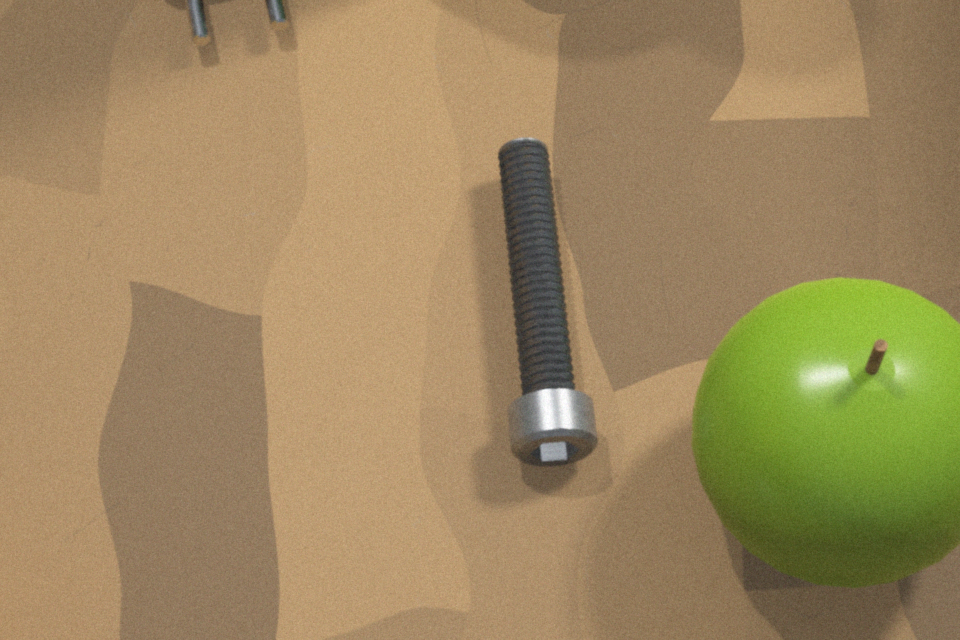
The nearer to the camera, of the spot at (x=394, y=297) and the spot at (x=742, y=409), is the spot at (x=742, y=409).
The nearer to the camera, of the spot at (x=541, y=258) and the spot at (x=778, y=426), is the spot at (x=778, y=426).
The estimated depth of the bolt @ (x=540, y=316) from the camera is 16.3in.
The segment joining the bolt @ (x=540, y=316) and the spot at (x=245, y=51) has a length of 4.3in.
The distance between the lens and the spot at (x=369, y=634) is 15.6in.
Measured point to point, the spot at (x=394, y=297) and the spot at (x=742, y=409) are 3.9in apart.
